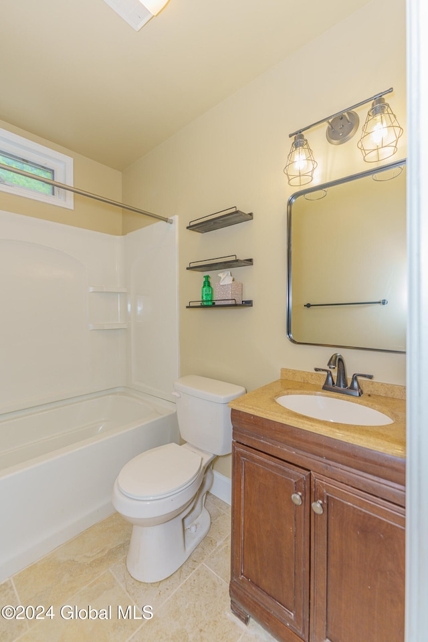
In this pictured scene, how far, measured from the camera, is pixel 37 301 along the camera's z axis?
2.14 meters

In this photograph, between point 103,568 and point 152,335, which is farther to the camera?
point 152,335

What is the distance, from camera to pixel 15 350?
2.03m

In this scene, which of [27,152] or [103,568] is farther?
[27,152]

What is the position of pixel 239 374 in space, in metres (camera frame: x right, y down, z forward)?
(0.16, 0.35, 1.72)

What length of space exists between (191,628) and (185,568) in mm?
266

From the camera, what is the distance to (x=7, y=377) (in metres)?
1.98

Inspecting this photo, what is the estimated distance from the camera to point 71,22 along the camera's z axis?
1.29 m

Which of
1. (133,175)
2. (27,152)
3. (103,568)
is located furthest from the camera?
(133,175)

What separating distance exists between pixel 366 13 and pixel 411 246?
1.48 metres

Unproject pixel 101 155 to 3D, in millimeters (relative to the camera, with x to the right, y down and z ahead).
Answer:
(-1017, -1503, 2426)

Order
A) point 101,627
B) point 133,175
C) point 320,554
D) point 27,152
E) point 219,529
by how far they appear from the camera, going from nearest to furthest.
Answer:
1. point 320,554
2. point 101,627
3. point 219,529
4. point 27,152
5. point 133,175

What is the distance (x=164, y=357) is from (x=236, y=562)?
4.72 feet

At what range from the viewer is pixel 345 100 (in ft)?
4.14

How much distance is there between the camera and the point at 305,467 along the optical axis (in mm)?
900

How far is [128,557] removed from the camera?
1354mm

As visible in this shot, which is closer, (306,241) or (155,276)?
(306,241)

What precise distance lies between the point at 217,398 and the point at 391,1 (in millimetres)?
1949

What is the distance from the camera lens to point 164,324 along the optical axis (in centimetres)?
226

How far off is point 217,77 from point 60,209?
1.59 m

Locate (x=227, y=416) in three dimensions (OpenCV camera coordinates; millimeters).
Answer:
(72, 529, 1481)

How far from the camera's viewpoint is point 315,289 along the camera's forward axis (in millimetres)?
1381

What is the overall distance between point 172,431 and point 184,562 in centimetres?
81
